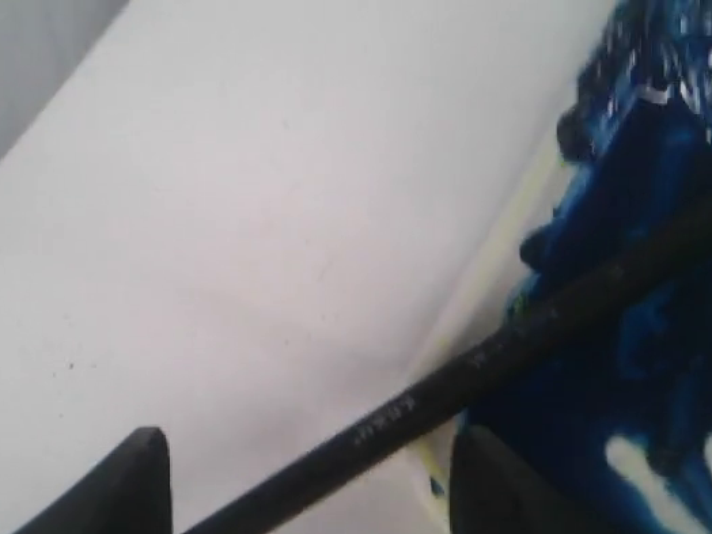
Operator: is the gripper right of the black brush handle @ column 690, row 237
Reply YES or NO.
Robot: NO.
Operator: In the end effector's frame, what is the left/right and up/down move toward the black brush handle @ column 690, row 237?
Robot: Right 101 millimetres, up 24 millimetres.
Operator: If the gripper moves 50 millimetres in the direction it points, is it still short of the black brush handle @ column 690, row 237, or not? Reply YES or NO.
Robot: YES.
